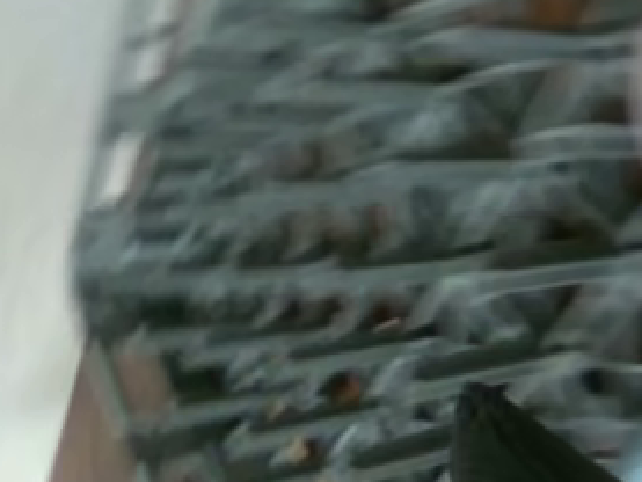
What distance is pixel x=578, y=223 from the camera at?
About 0.296 metres.
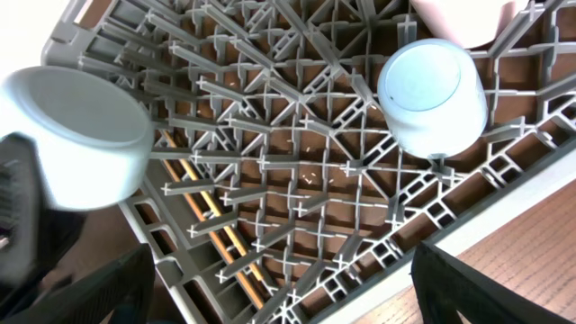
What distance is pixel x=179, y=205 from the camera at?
About 0.371 metres.
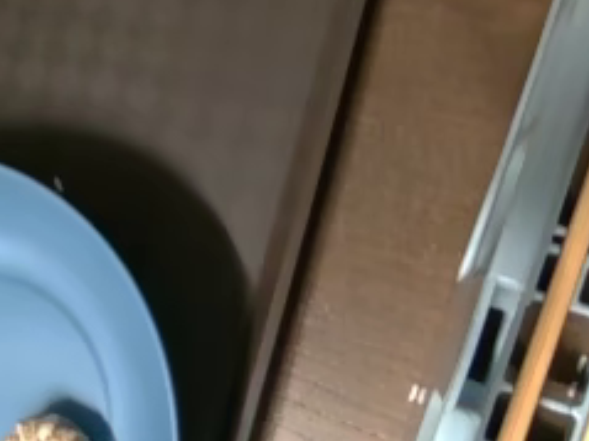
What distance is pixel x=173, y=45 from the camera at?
About 0.315 metres.
